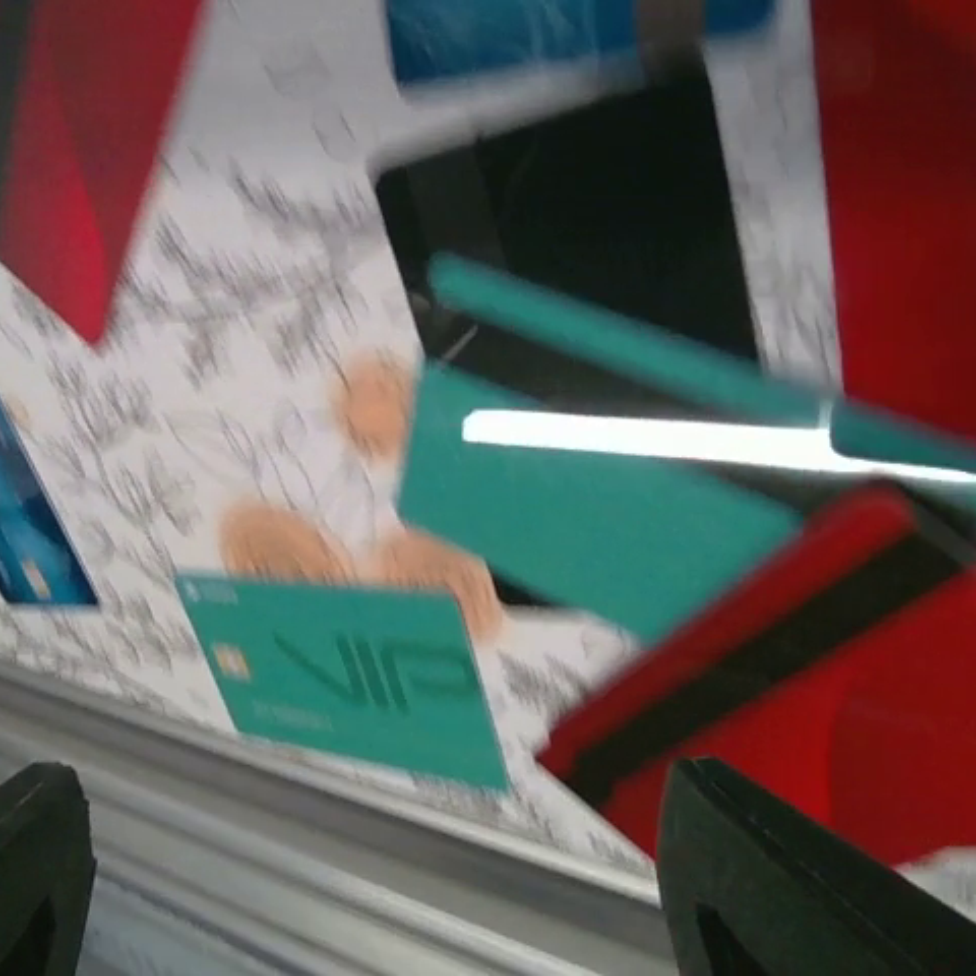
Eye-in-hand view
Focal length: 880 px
(1) If a tool must reach the red card at column 875, row 680 from the side not facing the teal card at column 342, row 665, is that right or left, from the camera's view?
Solution: Right
(2) Of the statements the teal card at column 342, row 665 is nearer or the red card at column 875, row 680 is nearer, regarding closeness to the lens, which one is an error?
Solution: The teal card is nearer
(3) Which side of centre would the red card at column 875, row 680 appear on in a copy of this photo wrongly mirrored left-to-right twice, right or left?
Solution: Right
